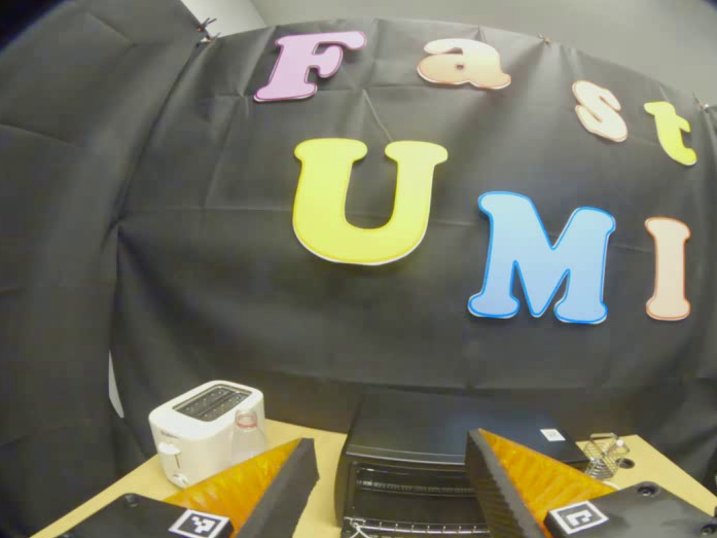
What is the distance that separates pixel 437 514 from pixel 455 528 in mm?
40

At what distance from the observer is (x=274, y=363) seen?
75.1 centimetres

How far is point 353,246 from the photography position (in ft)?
2.333

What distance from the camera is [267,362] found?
75.3 cm

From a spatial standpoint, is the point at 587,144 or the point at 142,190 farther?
the point at 142,190

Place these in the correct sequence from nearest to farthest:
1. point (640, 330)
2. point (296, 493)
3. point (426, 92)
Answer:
1. point (296, 493)
2. point (640, 330)
3. point (426, 92)

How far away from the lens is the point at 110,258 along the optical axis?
0.745m

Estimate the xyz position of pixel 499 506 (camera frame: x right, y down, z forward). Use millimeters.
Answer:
(46, 90, 75)

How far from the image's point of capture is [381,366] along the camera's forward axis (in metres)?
0.710

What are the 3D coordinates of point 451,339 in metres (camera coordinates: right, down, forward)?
(0.202, 0.176, 0.683)

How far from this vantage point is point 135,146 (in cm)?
76.8

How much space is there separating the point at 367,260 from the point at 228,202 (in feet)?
1.297

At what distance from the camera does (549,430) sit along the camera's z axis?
0.400 metres

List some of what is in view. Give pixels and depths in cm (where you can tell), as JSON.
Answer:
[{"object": "oven", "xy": [431, 479]}, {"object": "toaster", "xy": [200, 428], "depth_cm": 41.0}]

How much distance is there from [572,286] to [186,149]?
3.582 ft

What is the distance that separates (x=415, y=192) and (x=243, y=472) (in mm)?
698

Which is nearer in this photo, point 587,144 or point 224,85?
point 587,144

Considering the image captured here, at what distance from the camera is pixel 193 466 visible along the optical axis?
1.257 ft
